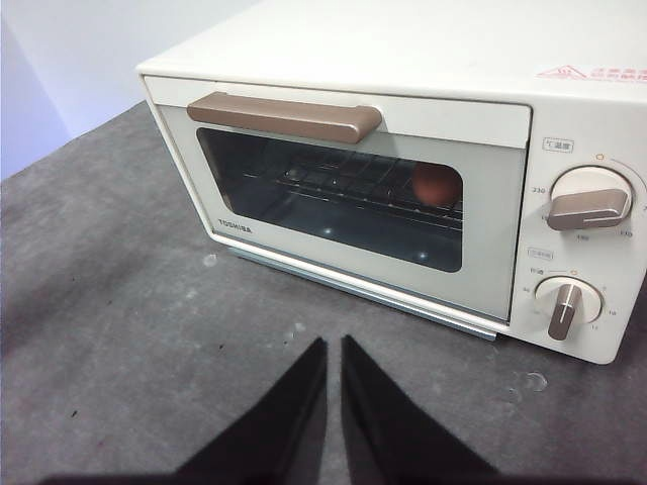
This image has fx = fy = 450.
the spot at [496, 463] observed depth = 0.28 metres.
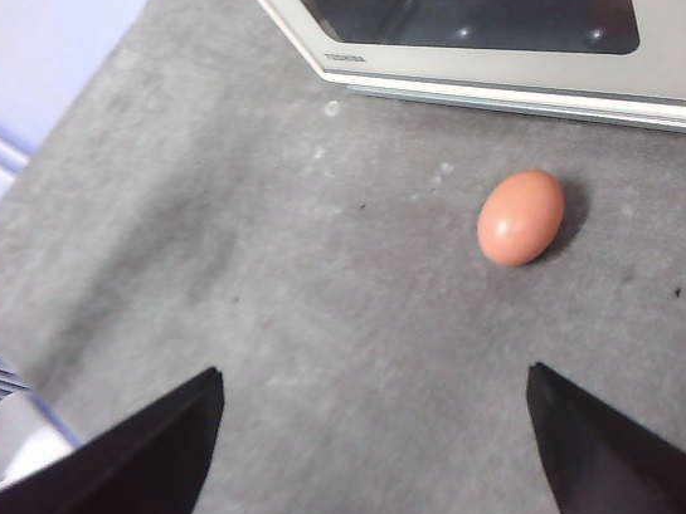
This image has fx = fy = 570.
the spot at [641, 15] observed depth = 0.25 metres.
